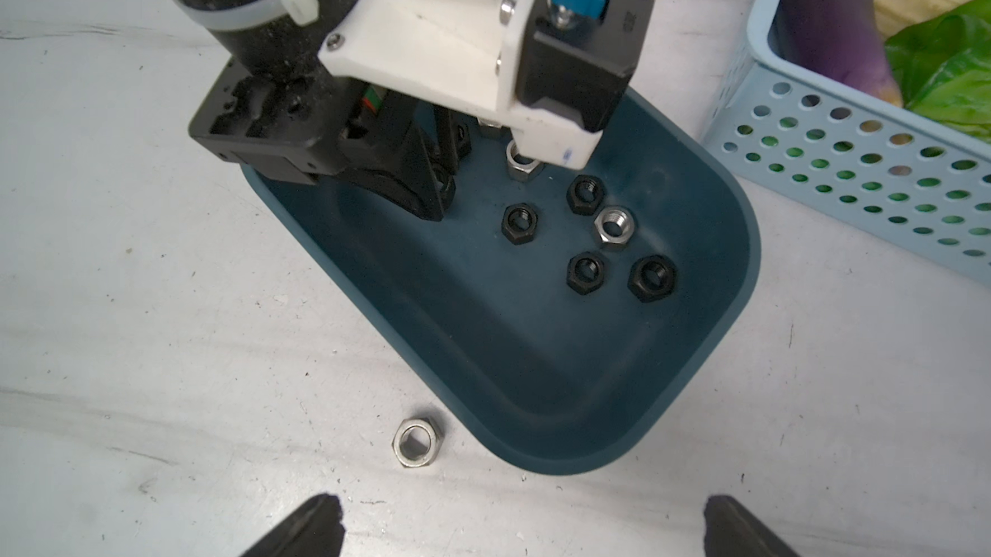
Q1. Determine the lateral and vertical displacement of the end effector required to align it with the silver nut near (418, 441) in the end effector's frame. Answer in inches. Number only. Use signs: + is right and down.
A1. -2.4, 2.9

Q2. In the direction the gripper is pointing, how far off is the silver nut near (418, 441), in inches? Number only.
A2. 3.7

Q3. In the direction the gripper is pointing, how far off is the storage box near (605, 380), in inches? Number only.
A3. 4.6

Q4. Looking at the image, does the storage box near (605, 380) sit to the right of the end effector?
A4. yes

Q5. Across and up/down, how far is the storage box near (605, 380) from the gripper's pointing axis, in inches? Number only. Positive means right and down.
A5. 1.8, 1.9

